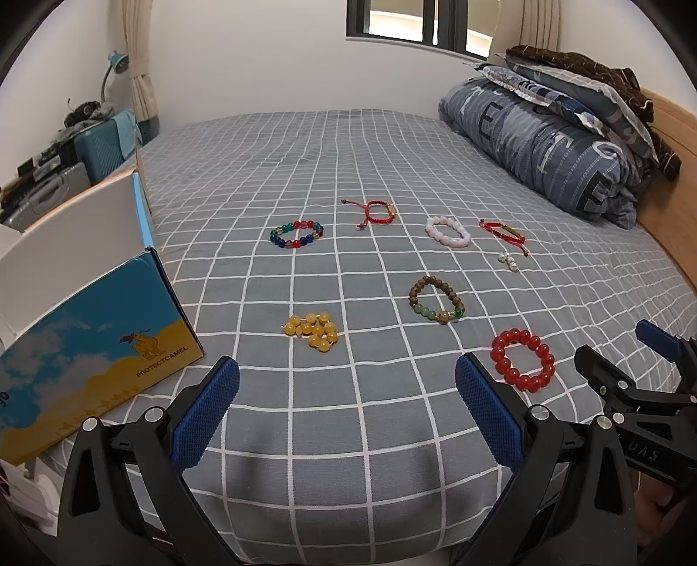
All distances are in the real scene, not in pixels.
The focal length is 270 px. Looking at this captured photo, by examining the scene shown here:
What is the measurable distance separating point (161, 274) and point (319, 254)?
0.191 m

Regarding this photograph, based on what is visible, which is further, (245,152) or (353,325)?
(245,152)

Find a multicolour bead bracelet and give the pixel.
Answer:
[296, 234]

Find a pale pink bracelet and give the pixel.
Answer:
[449, 232]

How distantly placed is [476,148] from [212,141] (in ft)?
3.336

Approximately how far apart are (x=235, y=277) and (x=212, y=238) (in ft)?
0.336

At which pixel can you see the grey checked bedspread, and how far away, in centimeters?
(349, 148), 74.5 centimeters

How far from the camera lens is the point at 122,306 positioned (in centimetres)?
12.9

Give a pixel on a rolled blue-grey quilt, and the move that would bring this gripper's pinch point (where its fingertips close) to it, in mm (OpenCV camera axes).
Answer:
[549,153], offset (541, -390, 364)

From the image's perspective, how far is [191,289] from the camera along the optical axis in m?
0.263

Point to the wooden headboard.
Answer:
(670, 187)

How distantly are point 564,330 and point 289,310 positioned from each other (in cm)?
30.9

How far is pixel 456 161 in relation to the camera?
0.730 metres

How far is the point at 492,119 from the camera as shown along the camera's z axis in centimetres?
69.1

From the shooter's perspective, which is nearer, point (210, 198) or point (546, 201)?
point (210, 198)

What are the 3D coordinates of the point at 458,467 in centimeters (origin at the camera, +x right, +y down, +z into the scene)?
(7.6, 12.2, 13.8)

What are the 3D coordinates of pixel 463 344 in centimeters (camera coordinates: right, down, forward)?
(10.6, 5.3, 22.4)

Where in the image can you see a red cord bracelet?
[377,212]

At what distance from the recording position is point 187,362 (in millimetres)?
196

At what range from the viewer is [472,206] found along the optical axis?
46.0cm

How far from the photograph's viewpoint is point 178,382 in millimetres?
182

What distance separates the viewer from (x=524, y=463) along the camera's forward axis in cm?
4.5

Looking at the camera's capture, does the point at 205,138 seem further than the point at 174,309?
Yes
